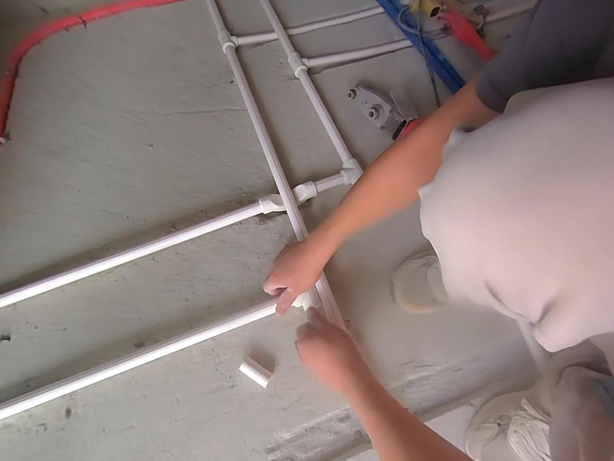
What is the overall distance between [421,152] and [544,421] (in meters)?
0.431

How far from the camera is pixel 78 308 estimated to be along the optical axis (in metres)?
0.555

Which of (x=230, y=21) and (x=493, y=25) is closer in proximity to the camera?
(x=493, y=25)

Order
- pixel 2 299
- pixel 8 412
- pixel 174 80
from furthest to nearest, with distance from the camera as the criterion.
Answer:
pixel 174 80
pixel 2 299
pixel 8 412

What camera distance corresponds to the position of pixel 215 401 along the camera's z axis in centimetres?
49.7

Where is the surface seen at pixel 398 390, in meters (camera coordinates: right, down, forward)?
(0.173, 0.302, 0.526)

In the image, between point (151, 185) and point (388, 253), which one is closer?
point (388, 253)

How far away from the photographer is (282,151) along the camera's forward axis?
2.260 feet

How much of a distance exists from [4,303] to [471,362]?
918 millimetres

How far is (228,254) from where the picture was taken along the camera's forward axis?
1.951ft

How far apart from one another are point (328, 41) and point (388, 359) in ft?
2.990

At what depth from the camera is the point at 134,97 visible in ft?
2.482

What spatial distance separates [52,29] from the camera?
0.852m

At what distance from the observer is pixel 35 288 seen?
21.36 inches

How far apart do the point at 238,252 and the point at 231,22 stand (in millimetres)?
912

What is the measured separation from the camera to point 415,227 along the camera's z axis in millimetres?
582

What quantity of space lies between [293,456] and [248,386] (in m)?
0.136

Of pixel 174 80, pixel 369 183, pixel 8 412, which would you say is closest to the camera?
pixel 369 183

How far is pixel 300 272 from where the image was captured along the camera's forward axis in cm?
45.5

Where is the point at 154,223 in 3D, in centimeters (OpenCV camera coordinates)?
(-34.0, -1.5, 62.0)

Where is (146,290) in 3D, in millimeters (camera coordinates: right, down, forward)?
(-328, 123, 569)

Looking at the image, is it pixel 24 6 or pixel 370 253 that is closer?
pixel 370 253

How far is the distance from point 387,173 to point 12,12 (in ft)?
4.164
